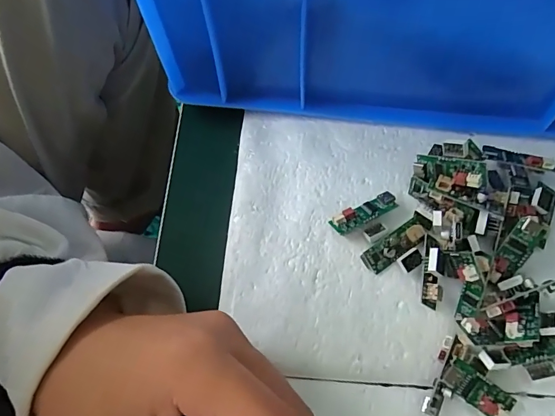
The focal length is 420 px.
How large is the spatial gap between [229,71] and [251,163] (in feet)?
0.19

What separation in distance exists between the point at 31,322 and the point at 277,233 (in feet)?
0.42

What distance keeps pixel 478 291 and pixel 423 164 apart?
2.85 inches

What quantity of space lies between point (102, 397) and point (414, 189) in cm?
18.6

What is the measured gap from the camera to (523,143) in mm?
256

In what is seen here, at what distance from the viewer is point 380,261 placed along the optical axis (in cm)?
22.7

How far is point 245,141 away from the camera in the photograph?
0.27 metres

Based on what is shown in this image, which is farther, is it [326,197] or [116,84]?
[116,84]

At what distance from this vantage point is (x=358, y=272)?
0.23 metres

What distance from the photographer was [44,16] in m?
0.26

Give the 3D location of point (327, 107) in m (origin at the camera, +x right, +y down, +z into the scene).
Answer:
(0.033, -0.065, 0.267)

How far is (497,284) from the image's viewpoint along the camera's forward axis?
21.5cm

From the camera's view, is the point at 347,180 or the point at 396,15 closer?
the point at 396,15

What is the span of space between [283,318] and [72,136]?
9.04 inches

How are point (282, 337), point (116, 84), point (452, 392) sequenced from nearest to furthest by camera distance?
point (452, 392)
point (282, 337)
point (116, 84)

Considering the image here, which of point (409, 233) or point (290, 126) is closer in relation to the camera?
point (409, 233)

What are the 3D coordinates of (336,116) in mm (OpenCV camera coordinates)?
(38, -59, 267)

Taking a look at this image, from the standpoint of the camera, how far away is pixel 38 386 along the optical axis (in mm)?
178

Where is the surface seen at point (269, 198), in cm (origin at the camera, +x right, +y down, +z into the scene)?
(-0.5, -0.6, 25.1)

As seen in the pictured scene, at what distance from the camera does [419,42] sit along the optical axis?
0.23 m

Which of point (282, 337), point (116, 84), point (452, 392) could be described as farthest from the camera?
point (116, 84)

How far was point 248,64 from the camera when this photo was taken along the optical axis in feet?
0.83
